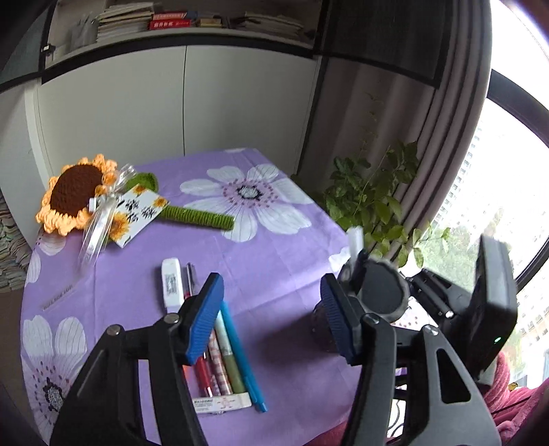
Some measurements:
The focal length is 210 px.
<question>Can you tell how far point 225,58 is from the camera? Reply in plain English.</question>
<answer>It's about 50.8 cm away.</answer>
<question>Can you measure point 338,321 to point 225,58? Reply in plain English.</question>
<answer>About 74.1 cm, straight-line.</answer>
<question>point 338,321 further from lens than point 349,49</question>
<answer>No</answer>
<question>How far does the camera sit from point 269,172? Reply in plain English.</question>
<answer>I'd estimate 47.2 cm.</answer>
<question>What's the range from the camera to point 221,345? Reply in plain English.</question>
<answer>Looks like 18.4 cm.</answer>
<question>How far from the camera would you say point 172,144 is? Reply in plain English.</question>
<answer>The camera is 62.3 cm from point 172,144.</answer>
